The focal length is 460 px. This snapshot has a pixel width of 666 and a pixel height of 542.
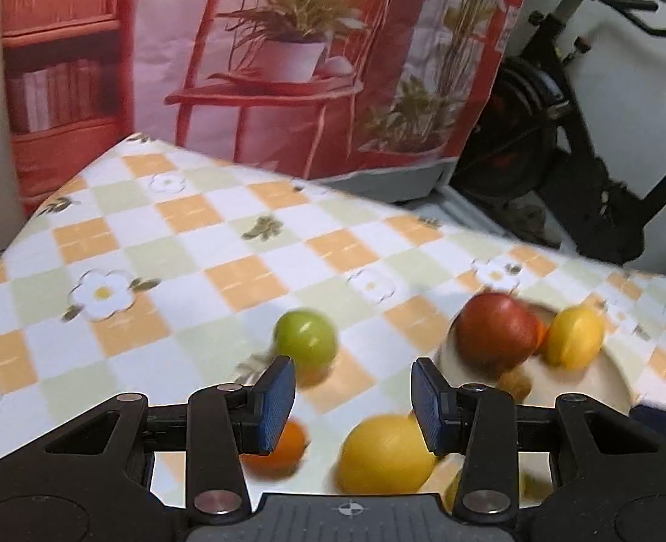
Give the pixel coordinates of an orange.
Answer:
(283, 449)

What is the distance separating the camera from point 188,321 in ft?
1.129

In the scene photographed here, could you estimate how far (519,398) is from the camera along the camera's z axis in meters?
0.331

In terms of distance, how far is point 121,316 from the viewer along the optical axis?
0.329m

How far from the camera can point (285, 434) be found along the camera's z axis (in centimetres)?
26.2

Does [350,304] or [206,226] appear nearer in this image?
[350,304]

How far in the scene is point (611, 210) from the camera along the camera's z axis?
111.4 cm

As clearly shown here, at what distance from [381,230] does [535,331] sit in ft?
0.689

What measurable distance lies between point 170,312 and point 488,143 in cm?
131.4

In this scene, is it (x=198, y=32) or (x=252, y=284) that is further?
(x=198, y=32)

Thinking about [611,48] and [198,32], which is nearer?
[198,32]

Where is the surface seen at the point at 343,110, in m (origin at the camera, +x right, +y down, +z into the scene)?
(0.022, -0.363, 0.993)

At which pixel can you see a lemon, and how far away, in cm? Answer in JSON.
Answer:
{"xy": [389, 455], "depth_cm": 24.3}

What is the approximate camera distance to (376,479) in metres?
0.240

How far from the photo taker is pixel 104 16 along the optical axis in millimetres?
545

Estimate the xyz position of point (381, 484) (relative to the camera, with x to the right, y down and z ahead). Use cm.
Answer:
(2.6, 12.1, 24.0)

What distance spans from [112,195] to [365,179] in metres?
0.860

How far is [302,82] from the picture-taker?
2.874 feet

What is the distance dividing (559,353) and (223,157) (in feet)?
2.412
